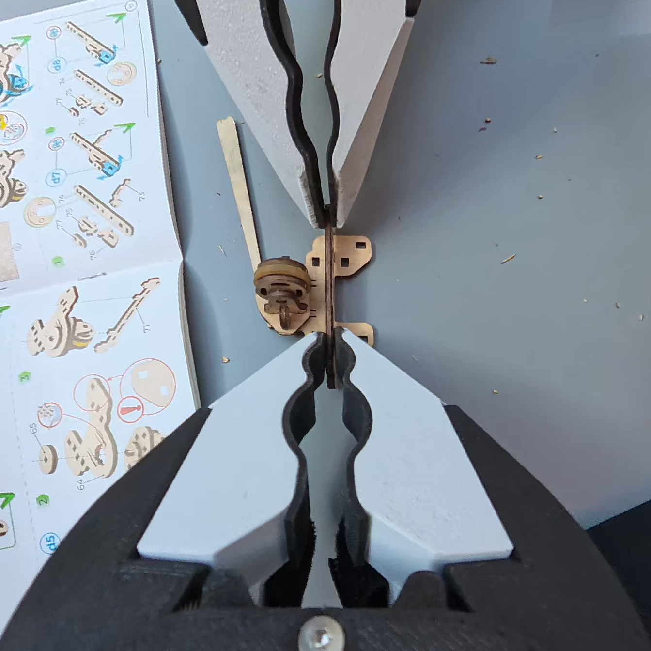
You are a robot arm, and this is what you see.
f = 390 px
Q1. From the camera's point of view, which is nearer: the smooth grey counter at (573, 256) or the surface at (506, 563)?
A1. The surface at (506, 563) is closer.

Q2. i need the depth for the surface at (379, 19)
A2. About 12.0 cm from the camera.

Q3. How much distance separates the camera from the thin plywood strip at (328, 286)?
A3. About 15.3 cm.

Q4. camera to the surface at (463, 91) longer than camera to the surface at (306, 398)?
A4. yes

Q5. Estimate how far from the lens the surface at (53, 60) is.
A5. Looks like 21.7 cm.

Q6. How far from the smooth grey counter at (573, 256) is the thin plywood strip at (328, 286)?
A6. Just about 10.4 cm.

Q7. When you look at this photo, can you tell me which of the two, the surface at (430, 548) or the surface at (441, 5), is positioned farther away from the camera that took it?
A7. Farther: the surface at (441, 5)

Q8. How far is the surface at (53, 60) from the surface at (430, 548)?
A8. Just about 27.7 cm.

